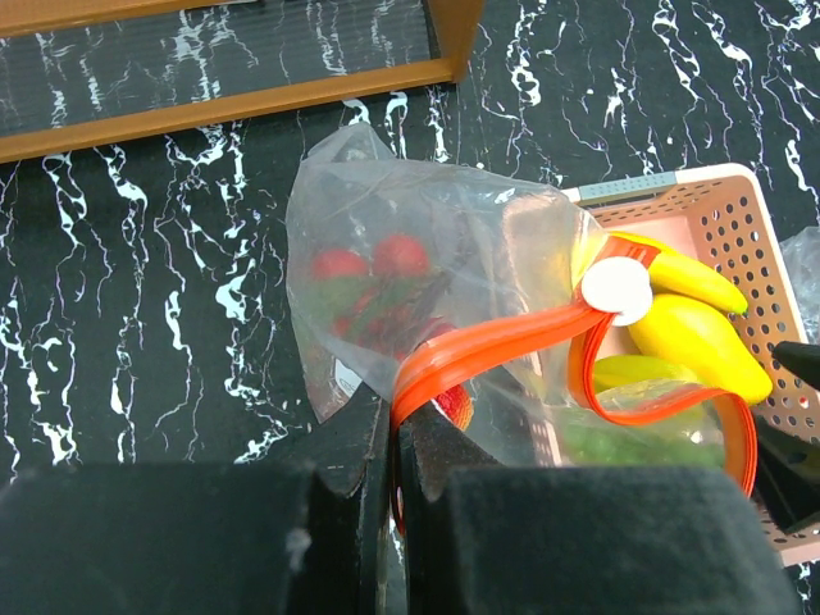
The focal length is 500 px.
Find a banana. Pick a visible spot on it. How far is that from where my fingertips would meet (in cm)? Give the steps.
Where the fingertips would meet: pixel (394, 375), depth ≈ 14.9 cm
Banana: pixel (679, 274), depth ≈ 39.0 cm
Forward = object depth - fingertip depth = 39.0 - 14.9 = 24.1 cm
Right of the fingertips ≈ 22.0 cm
Down from the fingertips ≈ -4.7 cm
Total distance = √(forward² + right² + down²) = √(24.1² + 22.0² + (-4.7)²) = 33.0 cm
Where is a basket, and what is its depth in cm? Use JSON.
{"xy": [707, 212], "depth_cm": 43.7}
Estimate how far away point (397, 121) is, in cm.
47.7
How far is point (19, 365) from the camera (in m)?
0.432
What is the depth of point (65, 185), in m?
0.458
